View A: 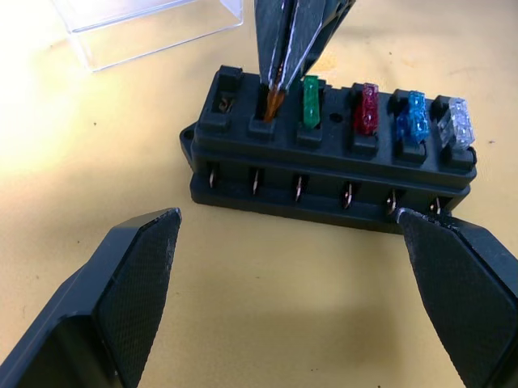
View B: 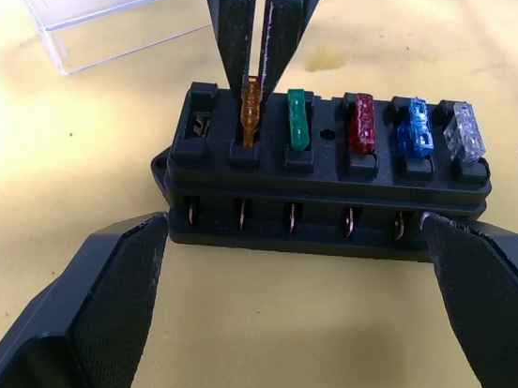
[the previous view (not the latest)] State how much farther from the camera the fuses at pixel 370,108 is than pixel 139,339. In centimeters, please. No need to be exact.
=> I'd say 4 cm.
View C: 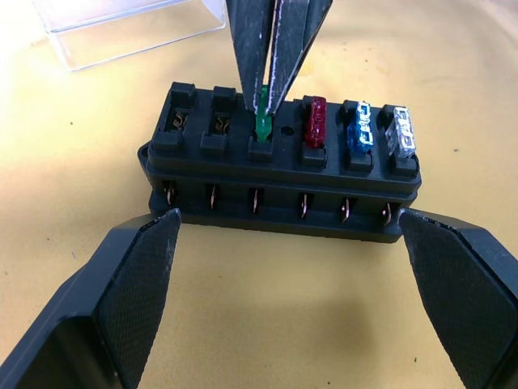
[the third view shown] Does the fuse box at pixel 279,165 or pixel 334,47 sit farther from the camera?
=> Looks like pixel 334,47.
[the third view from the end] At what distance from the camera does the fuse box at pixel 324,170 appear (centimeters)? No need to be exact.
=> It's roughly 11 cm from the lens.
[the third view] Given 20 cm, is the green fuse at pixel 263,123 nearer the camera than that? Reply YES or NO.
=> YES
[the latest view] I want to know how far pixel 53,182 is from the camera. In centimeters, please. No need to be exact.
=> 13 cm or so.
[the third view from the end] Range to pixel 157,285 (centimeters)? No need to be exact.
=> About 8 cm from the camera.
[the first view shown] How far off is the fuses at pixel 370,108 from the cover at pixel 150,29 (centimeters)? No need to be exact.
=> About 14 cm apart.
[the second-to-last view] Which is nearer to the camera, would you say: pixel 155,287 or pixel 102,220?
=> That would be pixel 155,287.
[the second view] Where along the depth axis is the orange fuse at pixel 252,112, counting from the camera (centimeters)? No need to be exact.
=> The camera is 10 cm from the orange fuse at pixel 252,112.
